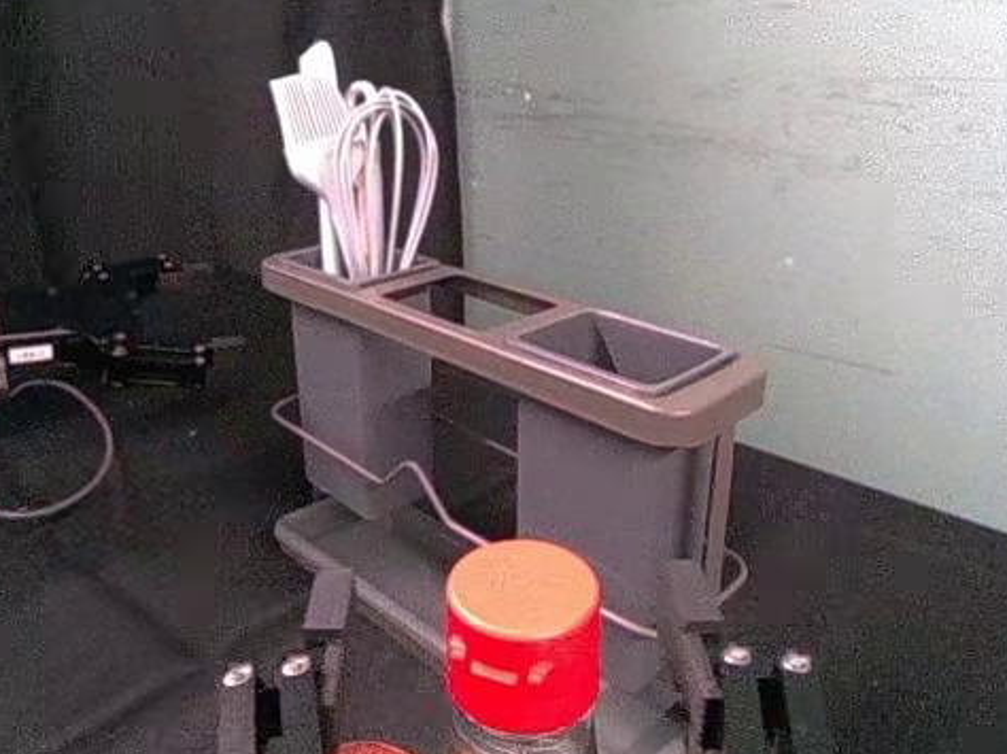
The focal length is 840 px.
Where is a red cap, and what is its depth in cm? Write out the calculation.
Position in the image: (525, 625)
Opposite edges: (523, 540), (523, 733)
Apparent size = 733 − 540 = 193 px
Real size ≈ 3.3 cm
Depth = focal length × real size / apparent size = 840 × 3.3 / 193 = 14.4 cm
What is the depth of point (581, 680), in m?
0.146
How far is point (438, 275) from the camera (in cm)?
37.7
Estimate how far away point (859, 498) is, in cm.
48.5
